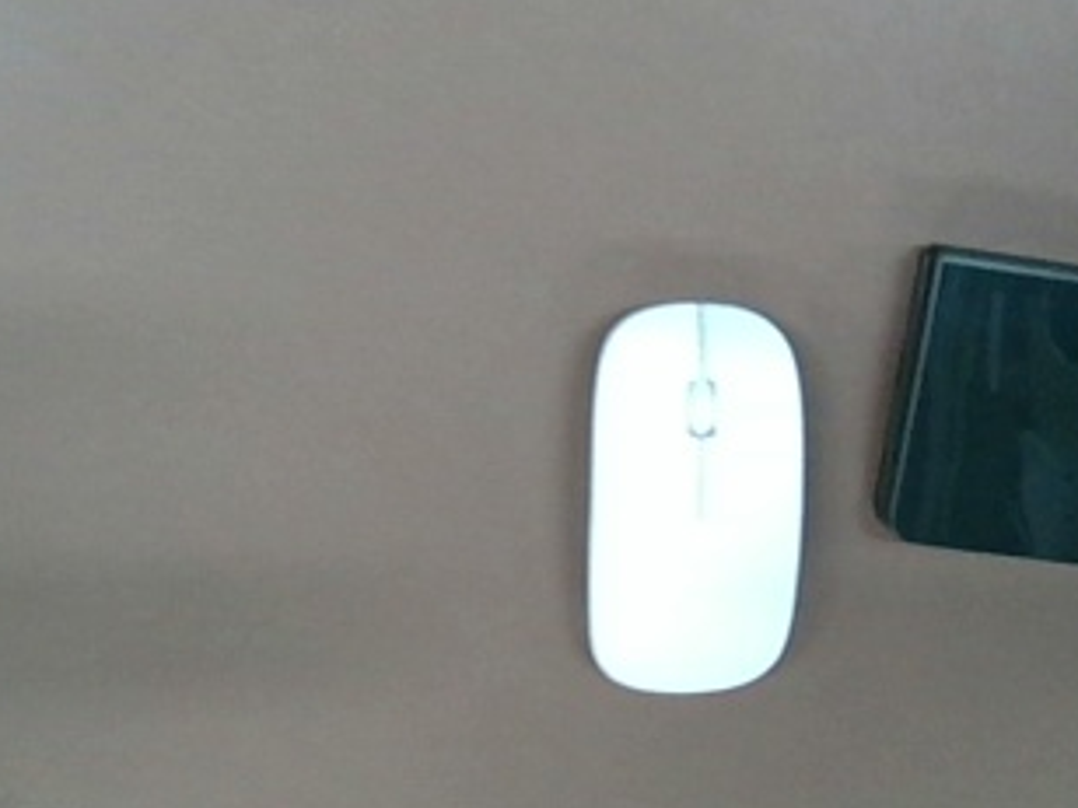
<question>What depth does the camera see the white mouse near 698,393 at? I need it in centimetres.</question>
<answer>36 cm</answer>
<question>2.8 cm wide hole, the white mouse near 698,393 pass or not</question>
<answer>No</answer>
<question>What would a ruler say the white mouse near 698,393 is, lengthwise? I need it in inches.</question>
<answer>4 in</answer>
